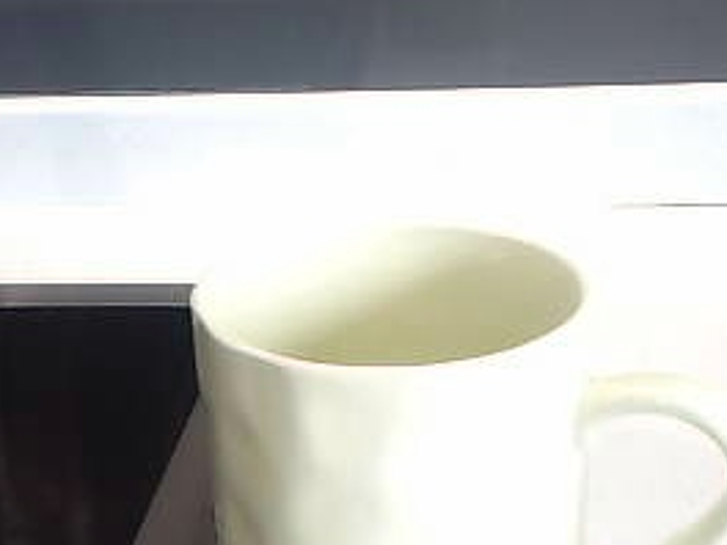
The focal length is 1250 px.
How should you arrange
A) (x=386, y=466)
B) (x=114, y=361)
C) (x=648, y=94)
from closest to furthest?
(x=386, y=466)
(x=114, y=361)
(x=648, y=94)

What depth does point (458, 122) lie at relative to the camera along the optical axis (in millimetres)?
599

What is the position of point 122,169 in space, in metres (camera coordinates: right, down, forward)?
(-0.119, -0.051, 0.619)

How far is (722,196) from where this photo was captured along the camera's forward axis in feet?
1.971

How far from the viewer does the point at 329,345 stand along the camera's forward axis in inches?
12.13

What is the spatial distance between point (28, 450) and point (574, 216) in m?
0.267

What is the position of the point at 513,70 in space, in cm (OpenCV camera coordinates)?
(7.3, -9.8, 60.9)

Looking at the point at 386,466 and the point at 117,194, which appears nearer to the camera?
the point at 386,466

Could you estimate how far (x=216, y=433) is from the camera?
27.2 cm

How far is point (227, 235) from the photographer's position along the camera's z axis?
22.99 inches

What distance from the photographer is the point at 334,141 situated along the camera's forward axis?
606 millimetres

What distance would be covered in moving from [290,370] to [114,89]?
41.3 cm

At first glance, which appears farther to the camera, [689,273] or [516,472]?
[689,273]

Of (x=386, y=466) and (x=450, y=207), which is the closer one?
(x=386, y=466)

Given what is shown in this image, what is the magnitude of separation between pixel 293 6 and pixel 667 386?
15.48 inches

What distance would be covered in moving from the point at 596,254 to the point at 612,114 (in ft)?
0.281

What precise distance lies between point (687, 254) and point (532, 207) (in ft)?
0.302

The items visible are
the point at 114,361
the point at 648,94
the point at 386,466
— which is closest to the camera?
the point at 386,466

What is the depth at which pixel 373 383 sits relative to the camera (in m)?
0.239

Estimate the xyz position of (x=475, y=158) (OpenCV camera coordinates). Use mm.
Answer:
(54, -55, 603)

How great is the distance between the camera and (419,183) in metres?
0.610

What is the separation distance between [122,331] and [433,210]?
0.605ft

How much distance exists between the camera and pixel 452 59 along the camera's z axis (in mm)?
609
